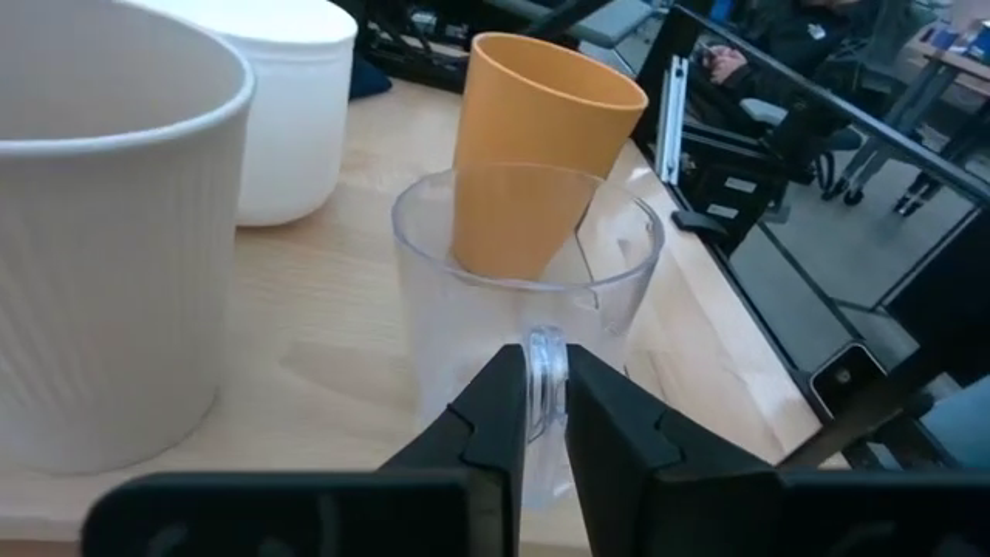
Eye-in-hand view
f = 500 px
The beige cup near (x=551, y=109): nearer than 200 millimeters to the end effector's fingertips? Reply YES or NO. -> YES
